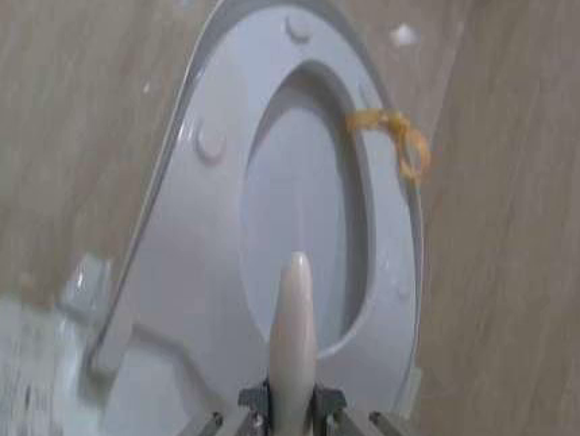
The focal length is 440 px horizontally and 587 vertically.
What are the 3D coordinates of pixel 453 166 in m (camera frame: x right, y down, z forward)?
(0.382, -0.089, 1.057)

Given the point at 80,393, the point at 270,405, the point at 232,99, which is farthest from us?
the point at 232,99

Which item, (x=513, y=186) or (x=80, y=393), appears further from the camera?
(x=513, y=186)

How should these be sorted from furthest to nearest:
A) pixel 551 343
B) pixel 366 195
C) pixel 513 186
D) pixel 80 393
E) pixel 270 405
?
pixel 513 186
pixel 551 343
pixel 366 195
pixel 80 393
pixel 270 405

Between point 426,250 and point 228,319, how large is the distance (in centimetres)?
67.5

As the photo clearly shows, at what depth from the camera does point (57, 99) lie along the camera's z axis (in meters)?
0.670

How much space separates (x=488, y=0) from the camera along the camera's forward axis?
1.163 metres

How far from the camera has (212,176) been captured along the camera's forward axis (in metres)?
0.460

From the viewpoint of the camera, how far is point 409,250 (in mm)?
620

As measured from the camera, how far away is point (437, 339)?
2.984ft

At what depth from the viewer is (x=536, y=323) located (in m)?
0.764

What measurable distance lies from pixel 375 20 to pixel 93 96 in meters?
0.647

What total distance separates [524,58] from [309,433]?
1029mm

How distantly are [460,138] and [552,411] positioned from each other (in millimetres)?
535

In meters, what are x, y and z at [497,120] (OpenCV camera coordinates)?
(0.458, -0.160, 1.007)

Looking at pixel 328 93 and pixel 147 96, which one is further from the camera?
pixel 147 96

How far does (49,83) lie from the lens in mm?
665

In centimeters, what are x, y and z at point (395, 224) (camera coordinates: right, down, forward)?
(14.5, 0.8, 61.9)

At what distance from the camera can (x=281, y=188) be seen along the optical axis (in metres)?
0.587

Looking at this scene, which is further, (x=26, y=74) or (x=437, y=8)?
(x=437, y=8)

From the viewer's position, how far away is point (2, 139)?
622mm

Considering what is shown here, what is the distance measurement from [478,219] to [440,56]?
38.0cm

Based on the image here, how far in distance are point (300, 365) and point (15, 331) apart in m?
0.367
